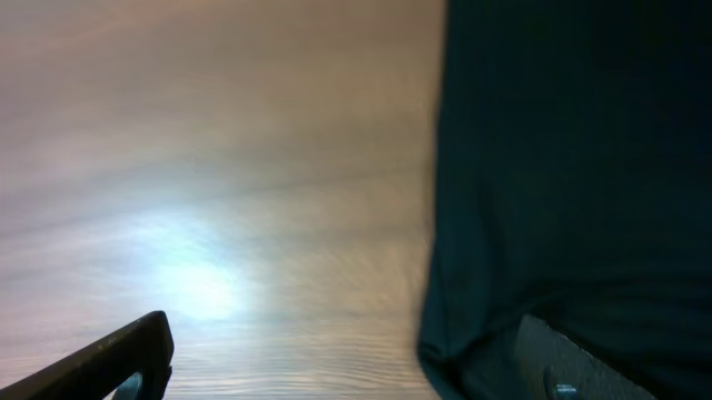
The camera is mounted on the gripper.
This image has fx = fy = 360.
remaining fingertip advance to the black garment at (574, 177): 0.154 metres
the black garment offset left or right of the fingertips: right by 0.148 metres
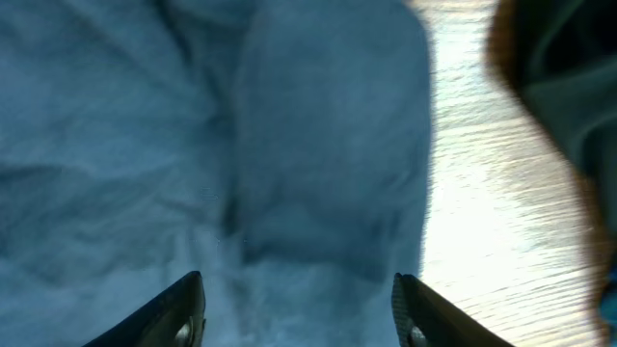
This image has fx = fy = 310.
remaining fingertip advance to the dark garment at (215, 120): 0.037 metres
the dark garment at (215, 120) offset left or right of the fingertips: left by 0.032 metres
